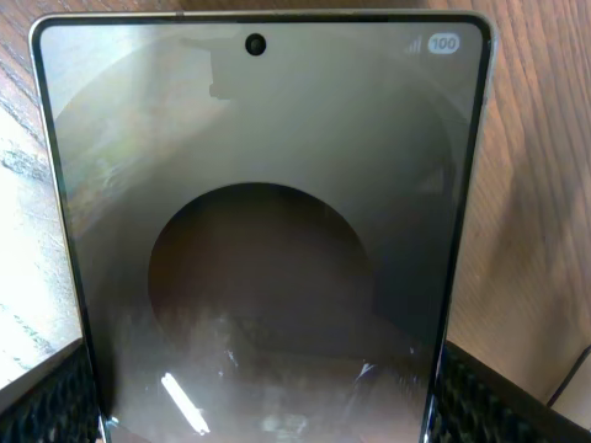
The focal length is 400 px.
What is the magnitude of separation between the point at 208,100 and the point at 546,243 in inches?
13.35

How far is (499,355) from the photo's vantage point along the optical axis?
0.359 metres

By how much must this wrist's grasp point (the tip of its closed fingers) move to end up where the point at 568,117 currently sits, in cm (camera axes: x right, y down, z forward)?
(19.8, -10.7, 19.5)

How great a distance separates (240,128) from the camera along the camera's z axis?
7.5 cm

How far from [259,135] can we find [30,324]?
173 millimetres

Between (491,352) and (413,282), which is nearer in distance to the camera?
(413,282)

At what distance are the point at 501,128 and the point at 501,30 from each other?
6.0 cm

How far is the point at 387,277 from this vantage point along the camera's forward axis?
3.36 inches

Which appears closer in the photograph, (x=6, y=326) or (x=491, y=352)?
(x=6, y=326)

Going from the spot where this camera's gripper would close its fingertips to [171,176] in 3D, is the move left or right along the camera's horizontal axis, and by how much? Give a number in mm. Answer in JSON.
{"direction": "left", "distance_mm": 18}

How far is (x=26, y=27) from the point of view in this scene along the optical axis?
145 mm

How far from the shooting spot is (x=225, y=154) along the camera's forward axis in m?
0.076

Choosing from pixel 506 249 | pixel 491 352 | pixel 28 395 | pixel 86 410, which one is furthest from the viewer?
pixel 491 352

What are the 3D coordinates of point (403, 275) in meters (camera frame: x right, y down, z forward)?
(0.022, 0.011, 0.085)

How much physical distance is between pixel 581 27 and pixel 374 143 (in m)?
0.276

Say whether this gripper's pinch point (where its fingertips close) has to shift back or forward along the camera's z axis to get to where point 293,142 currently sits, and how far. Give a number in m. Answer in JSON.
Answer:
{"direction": "back", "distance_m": 0.019}

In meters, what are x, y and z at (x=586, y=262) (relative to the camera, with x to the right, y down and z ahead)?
(0.258, 0.037, 0.367)

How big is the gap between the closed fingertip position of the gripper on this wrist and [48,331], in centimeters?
14.8

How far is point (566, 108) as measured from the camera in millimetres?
286

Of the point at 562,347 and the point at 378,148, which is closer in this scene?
the point at 378,148

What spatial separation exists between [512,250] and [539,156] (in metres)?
0.072

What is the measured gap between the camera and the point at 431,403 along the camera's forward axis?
9.5cm

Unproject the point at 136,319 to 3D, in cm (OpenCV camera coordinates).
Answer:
(-3.5, 2.2, 8.6)

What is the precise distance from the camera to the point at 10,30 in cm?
14.3

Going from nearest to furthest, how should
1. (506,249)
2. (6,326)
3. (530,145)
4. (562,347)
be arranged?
(6,326) → (530,145) → (506,249) → (562,347)

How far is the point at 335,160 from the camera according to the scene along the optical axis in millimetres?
77
